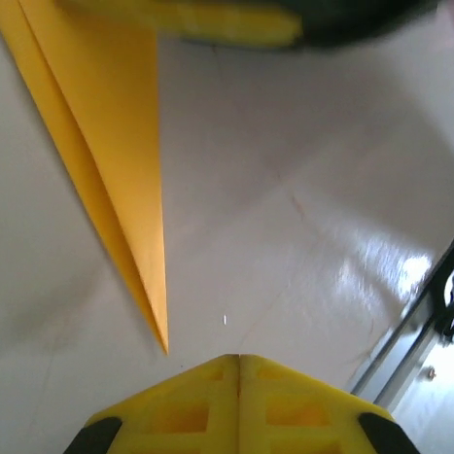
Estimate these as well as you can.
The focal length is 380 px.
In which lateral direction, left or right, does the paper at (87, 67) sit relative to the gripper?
left

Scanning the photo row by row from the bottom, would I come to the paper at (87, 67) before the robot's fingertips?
no

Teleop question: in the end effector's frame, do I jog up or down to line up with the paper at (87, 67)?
up

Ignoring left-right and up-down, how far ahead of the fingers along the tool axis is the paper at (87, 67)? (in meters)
0.049

